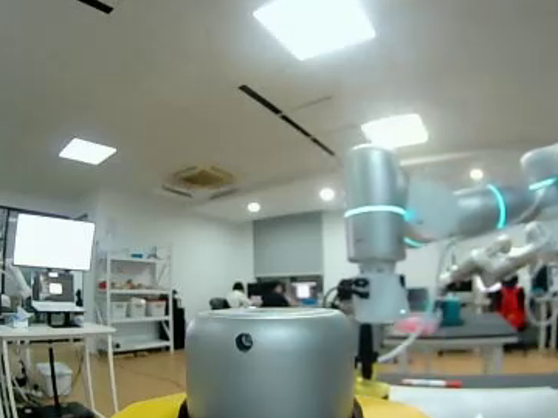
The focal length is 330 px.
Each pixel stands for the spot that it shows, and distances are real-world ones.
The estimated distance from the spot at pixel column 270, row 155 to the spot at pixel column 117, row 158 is 6 ft.
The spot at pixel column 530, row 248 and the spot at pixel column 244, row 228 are 19 ft apart.
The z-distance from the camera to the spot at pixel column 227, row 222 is 21 ft.
